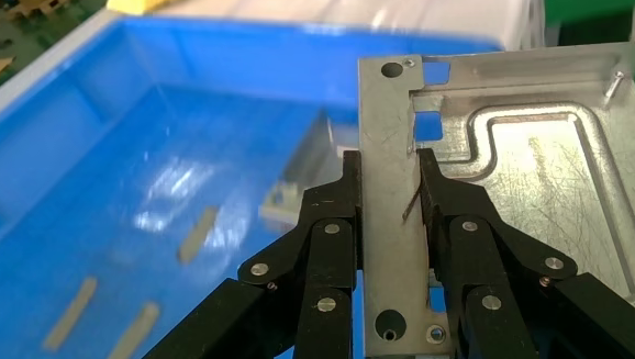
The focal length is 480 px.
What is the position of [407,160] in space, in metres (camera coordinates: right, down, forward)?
(0.031, -0.006, 0.160)

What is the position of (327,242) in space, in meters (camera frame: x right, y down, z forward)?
(0.003, 0.015, 0.118)

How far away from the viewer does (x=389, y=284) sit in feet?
0.46

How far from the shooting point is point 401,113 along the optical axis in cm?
17.1

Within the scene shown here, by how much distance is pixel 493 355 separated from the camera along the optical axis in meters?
0.08

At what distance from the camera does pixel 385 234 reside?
148 mm

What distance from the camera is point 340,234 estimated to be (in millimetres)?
121

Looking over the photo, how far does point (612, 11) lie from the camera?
1.26 m

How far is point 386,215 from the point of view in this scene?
151 millimetres

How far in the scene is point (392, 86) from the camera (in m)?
0.18

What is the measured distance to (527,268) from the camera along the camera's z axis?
0.10 meters

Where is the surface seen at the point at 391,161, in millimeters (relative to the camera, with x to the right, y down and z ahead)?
(25, -6, 161)
